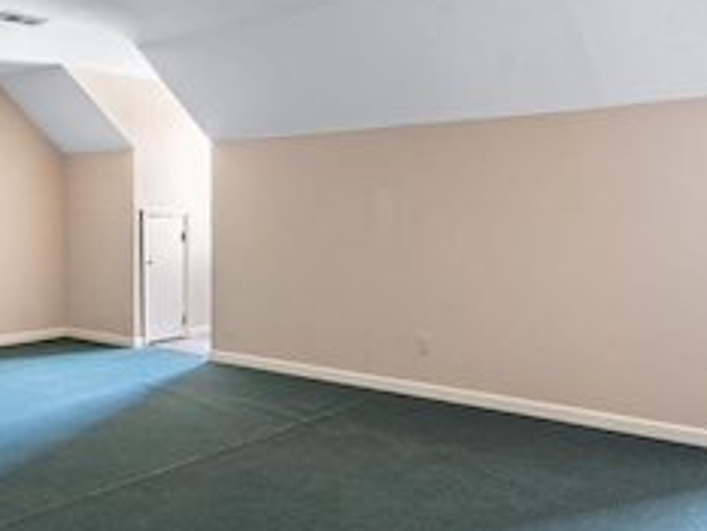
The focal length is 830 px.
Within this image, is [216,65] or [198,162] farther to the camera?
[198,162]

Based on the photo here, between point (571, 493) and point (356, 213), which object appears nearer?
point (571, 493)

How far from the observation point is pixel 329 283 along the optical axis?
6.25 m

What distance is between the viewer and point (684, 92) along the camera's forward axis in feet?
15.7

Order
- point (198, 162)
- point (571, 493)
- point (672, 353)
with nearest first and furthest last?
point (571, 493) < point (672, 353) < point (198, 162)

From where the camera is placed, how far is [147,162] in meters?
7.64

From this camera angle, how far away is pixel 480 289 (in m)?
5.53

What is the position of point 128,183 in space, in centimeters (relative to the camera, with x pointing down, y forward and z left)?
(-77, 755, 215)

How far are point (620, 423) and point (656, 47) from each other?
2.07 meters

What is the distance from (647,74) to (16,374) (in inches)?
188

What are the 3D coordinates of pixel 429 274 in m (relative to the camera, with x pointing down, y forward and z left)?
(0.05, 5.75, -0.46)

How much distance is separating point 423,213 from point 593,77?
141 centimetres

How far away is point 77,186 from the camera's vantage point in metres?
7.91

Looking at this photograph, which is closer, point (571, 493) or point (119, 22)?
point (571, 493)

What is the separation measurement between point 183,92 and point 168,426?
2.78m

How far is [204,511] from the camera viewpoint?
11.4ft

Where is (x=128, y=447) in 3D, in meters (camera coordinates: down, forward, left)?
(0.97, 4.33, 1.22)

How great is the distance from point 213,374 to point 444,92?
2.70 metres

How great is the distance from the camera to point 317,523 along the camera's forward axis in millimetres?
3433

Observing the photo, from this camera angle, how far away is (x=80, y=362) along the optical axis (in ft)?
21.9

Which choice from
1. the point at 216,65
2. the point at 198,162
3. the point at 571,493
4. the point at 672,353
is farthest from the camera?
the point at 198,162

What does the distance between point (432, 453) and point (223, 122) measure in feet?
10.8

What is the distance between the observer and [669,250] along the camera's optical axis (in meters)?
4.88
